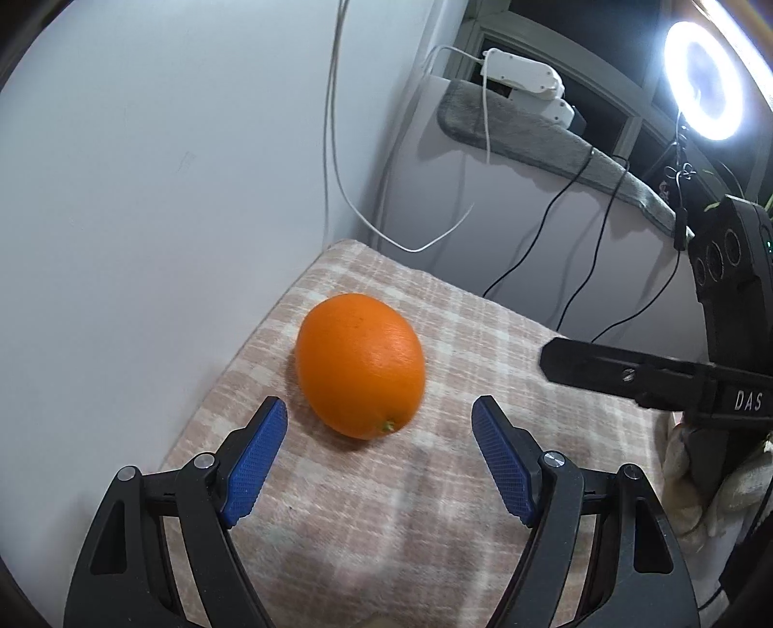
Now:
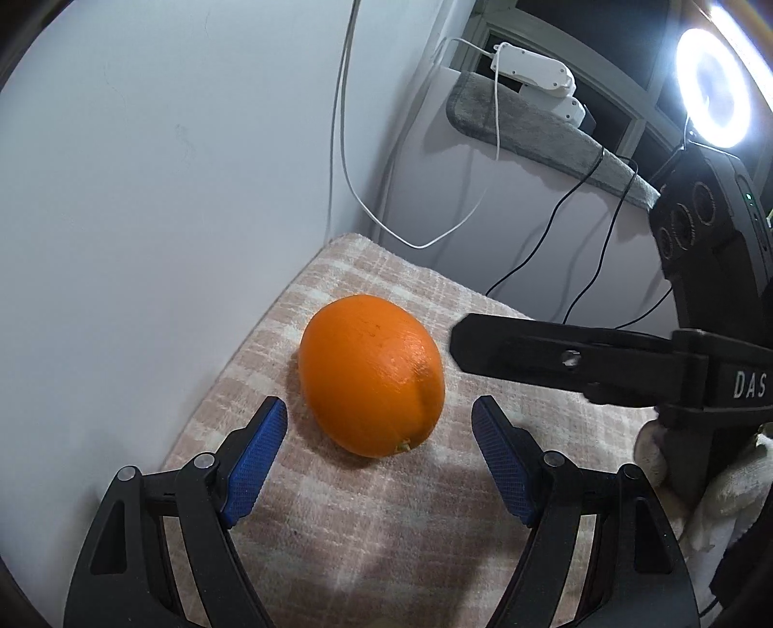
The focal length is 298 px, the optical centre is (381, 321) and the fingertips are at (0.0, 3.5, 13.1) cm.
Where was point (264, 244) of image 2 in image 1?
[265, 250]
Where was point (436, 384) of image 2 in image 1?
[416, 372]
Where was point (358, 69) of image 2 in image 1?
[348, 83]
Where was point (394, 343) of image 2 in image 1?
[376, 333]
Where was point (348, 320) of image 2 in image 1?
[338, 315]
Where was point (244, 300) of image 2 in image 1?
[247, 300]
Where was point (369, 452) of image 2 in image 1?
[357, 433]
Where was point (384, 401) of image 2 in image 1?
[369, 387]
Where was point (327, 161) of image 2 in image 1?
[321, 170]
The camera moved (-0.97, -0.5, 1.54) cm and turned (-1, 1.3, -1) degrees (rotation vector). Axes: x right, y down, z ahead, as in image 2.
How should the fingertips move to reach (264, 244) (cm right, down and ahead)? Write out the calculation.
Match in image 1: (265, 250)
Lens distortion: small
Without the rotation = (265, 250) rotated by (1, -1.3, 1) degrees = (258, 242)
Shift in x = 258 - 264 = -6 px, too small to triangulate
Estimated depth: about 14.0 cm
Right of the camera: about -5.9 cm
Down from the camera: about -3.9 cm
From the fingertips = (right, down, depth) - fingertips = (-5.9, -3.9, 14.0) - (0.0, 3.5, 13.1) = (-5.9, -7.4, 0.9) cm
Between the fingers? no
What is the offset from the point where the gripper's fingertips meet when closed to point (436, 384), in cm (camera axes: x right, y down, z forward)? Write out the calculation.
Match in image 1: (416, 372)
Lens distortion: small
Without the rotation = (416, 372) rotated by (1, -1.3, 1) degrees = (408, 367)
Shift in x = 408 - 436 = -28 px
Pixels from centre = 408 - 381 = 27 px
Depth = (focal length * move right - pixels from centre * move ahead) / shift = (298 * (-0.97) - 27 * 1.54) / (-28) = (-289.06 - 41.58) / (-28) = -330.64 / (-28) = 11.8 cm
Right of the camera: about 2.3 cm
Down from the camera: about 2.6 cm
From the fingertips = (right, down, depth) - fingertips = (2.3, 2.6, 11.8) - (0.0, 3.5, 13.1) = (2.3, -0.9, -1.3) cm
Between the fingers? maybe
